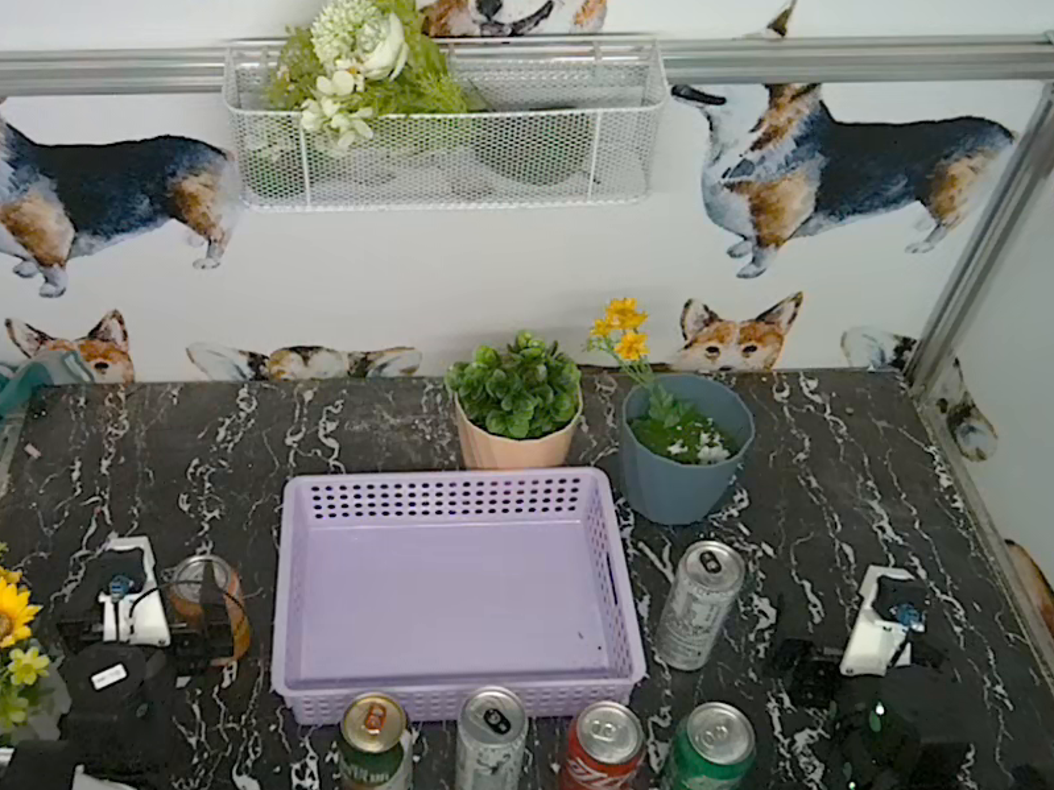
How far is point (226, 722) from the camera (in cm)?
95.4
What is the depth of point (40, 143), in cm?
102.5
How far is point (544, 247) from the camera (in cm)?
113.5
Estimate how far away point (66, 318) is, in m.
1.19
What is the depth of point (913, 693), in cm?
71.1
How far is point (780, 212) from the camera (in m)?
1.11
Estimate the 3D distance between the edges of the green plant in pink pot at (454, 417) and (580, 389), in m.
0.14
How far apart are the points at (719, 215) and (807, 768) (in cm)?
59.4
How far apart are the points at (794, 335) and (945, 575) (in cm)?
35.1
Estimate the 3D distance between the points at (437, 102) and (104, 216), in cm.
44.7
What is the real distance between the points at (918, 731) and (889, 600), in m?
0.12
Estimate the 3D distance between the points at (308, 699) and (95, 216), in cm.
58.4
